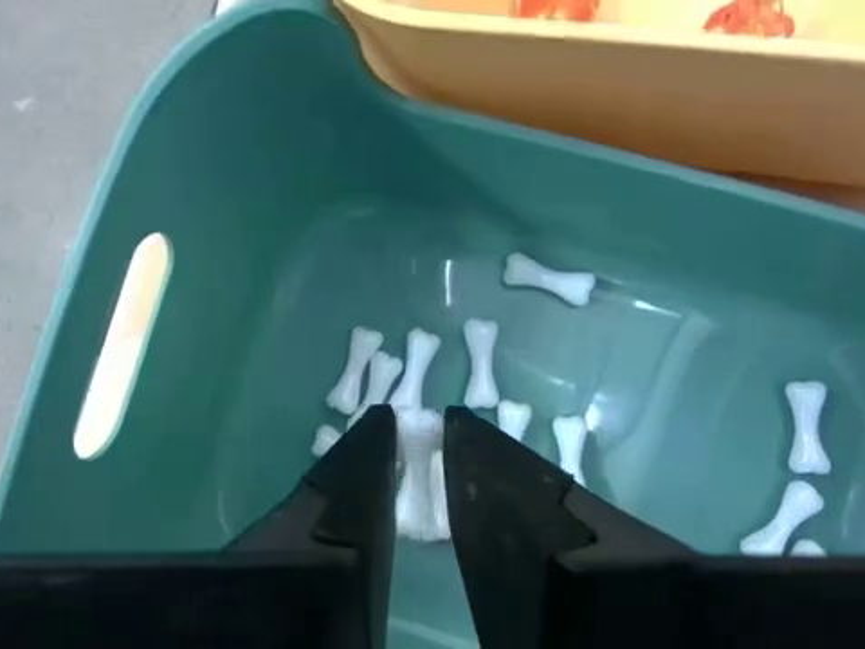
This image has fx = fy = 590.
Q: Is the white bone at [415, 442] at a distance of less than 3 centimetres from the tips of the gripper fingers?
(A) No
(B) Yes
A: A
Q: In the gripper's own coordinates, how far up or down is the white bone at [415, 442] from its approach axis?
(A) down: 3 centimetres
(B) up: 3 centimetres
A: A
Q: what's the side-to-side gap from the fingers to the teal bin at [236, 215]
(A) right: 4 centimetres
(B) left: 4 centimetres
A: B
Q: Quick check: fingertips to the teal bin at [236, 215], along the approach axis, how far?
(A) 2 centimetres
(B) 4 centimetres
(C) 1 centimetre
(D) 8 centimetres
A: B
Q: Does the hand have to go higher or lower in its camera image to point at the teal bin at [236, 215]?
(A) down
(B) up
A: B
